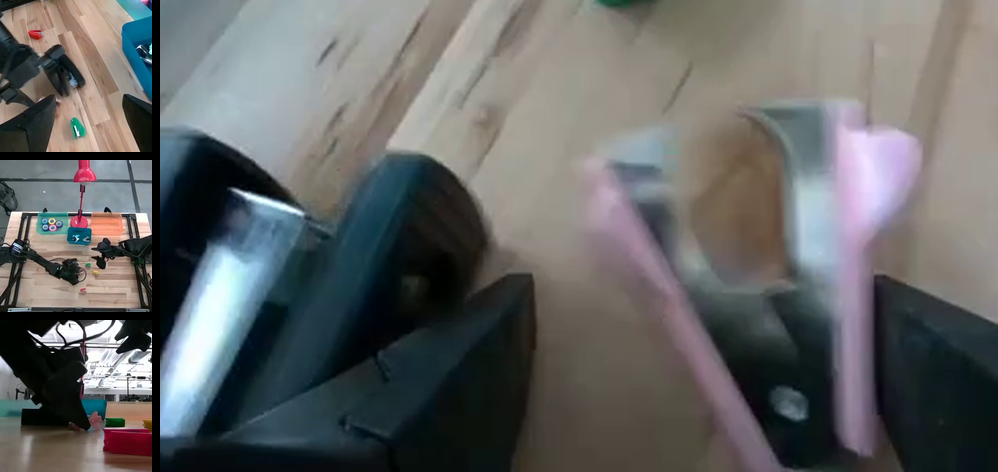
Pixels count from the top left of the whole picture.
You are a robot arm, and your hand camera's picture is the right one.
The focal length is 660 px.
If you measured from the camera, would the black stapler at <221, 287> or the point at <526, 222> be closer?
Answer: the black stapler at <221, 287>
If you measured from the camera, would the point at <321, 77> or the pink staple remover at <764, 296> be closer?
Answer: the pink staple remover at <764, 296>
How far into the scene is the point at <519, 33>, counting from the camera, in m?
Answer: 0.133 m
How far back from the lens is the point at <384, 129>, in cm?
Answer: 12.8 cm
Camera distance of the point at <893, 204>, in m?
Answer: 0.107 m
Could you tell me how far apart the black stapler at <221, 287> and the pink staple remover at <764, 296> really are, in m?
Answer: 0.077 m
